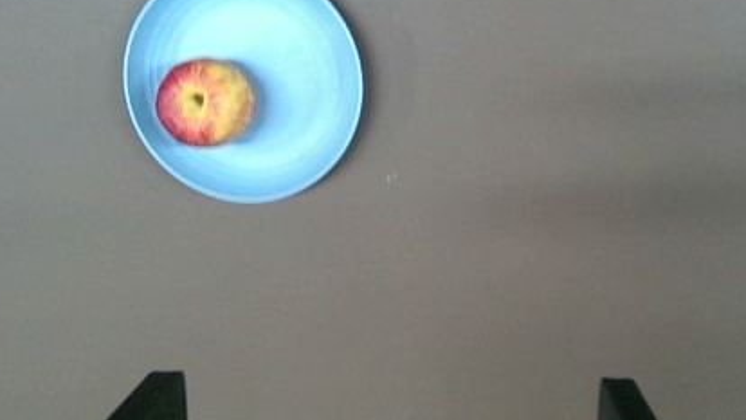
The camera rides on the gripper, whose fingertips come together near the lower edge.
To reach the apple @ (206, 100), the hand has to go left.
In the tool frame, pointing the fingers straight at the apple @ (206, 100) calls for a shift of 0.169 metres to the left and 0.070 metres up.
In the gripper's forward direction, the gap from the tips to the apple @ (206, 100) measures 0.382 metres.
